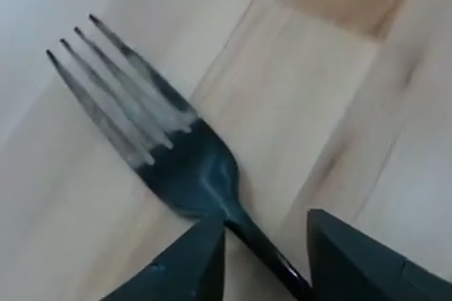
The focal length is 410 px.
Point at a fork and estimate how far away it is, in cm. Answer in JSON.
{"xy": [166, 142], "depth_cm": 11.6}
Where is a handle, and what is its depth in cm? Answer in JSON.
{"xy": [242, 224], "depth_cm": 10.7}
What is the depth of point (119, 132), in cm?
12.1
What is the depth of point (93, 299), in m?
0.11
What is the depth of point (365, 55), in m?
0.12
